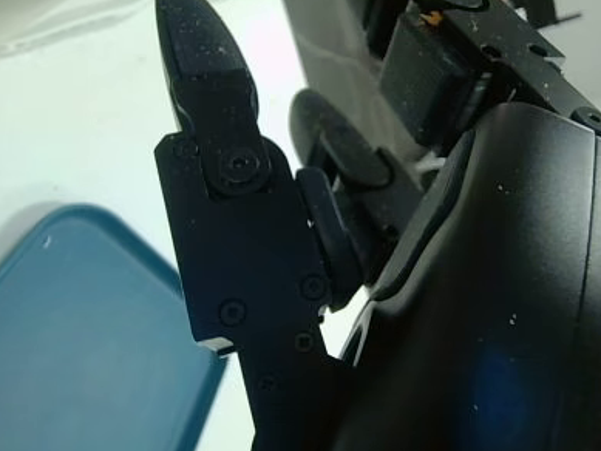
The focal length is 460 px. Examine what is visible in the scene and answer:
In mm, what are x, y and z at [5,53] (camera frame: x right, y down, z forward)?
(-156, -92, 261)

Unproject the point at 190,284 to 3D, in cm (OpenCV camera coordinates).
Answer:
(-1.7, 0.9, 7.4)

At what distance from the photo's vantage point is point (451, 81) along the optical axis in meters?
0.089

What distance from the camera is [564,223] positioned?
0.195ft

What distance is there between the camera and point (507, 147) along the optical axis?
0.214ft

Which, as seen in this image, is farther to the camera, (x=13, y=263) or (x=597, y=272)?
(x=13, y=263)

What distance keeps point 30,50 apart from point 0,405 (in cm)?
18.7

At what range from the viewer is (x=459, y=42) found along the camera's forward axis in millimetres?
90

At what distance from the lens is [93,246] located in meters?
0.284

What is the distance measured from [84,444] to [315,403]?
0.800 ft

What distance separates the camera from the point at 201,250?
7.6 cm

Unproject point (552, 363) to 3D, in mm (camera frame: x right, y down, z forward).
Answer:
(29, 16, 52)

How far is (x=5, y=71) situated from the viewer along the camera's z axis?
0.857 ft

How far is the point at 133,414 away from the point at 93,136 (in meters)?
0.169

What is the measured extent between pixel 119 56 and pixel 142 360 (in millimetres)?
201

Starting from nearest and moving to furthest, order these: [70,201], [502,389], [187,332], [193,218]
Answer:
[502,389], [193,218], [70,201], [187,332]

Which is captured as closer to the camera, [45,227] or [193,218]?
[193,218]

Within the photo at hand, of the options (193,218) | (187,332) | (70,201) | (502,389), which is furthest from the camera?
(187,332)

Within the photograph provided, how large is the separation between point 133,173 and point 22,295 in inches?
4.06

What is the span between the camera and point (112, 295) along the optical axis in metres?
0.290

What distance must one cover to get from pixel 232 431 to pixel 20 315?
0.171m

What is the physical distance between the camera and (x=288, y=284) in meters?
0.074

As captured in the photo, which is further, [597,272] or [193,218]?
[193,218]
